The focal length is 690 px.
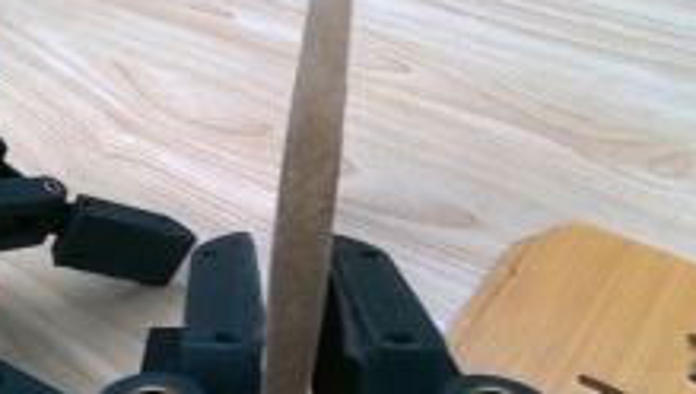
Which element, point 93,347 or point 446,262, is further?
point 446,262

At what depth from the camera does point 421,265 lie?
225mm

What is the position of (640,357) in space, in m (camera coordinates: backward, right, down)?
(-0.190, 0.074, 0.042)

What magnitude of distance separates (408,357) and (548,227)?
0.552 feet

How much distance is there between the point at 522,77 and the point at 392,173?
0.243 ft

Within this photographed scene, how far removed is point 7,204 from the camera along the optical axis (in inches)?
6.75

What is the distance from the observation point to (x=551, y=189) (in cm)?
24.8

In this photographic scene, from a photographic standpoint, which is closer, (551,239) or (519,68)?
(551,239)

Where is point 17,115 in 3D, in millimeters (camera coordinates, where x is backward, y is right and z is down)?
(-298, -149, -38)

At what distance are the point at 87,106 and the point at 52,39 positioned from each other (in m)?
0.070

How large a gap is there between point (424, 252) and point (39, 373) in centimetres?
12.8

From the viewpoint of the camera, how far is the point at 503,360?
0.622 feet

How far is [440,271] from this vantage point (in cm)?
22.3

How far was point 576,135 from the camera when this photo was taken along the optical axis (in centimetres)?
26.7

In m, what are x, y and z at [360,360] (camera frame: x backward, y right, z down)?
(-0.077, 0.001, 0.018)

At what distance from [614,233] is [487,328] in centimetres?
5.3

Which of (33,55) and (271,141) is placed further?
(33,55)

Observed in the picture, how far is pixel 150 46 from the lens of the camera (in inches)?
13.06

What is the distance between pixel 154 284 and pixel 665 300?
15.0 cm

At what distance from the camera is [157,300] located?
8.59 inches

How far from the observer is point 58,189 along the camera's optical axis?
0.618 feet

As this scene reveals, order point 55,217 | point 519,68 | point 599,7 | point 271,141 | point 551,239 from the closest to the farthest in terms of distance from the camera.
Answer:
point 55,217 < point 551,239 < point 271,141 < point 519,68 < point 599,7

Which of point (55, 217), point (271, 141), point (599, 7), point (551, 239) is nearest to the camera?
point (55, 217)
